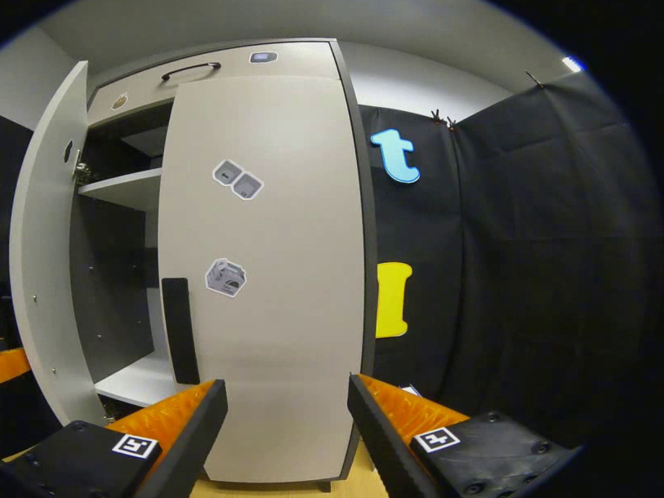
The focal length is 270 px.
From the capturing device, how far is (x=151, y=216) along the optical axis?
1.936 feet

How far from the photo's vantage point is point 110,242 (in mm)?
425

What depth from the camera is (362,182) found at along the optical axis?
1.012 ft

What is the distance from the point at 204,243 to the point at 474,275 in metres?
1.038

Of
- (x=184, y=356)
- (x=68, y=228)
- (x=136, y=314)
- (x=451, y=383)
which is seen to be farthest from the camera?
(x=451, y=383)

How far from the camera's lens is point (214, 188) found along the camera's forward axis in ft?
0.832

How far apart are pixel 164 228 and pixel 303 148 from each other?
0.187m

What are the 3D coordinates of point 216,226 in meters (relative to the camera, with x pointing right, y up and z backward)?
(-0.118, 0.028, -0.251)

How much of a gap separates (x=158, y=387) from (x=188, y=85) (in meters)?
0.620

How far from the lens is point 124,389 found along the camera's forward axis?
31.9 cm

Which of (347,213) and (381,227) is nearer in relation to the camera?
(347,213)

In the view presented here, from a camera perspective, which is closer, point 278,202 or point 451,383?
point 278,202

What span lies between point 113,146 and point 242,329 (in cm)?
56.2

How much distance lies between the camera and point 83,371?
267 mm

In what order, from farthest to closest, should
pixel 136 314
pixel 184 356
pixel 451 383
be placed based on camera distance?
pixel 451 383, pixel 136 314, pixel 184 356

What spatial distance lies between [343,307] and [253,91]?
33.0 cm

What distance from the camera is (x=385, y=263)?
3.198 ft

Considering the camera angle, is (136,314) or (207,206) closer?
(207,206)

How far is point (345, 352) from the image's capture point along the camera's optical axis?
0.278m

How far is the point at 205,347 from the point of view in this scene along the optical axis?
239 millimetres

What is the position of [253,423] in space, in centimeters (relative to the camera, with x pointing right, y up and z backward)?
(-8.6, -24.7, -24.8)

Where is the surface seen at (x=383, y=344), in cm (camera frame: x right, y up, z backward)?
(21.5, -41.4, -95.4)

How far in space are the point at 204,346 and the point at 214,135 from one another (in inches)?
10.83
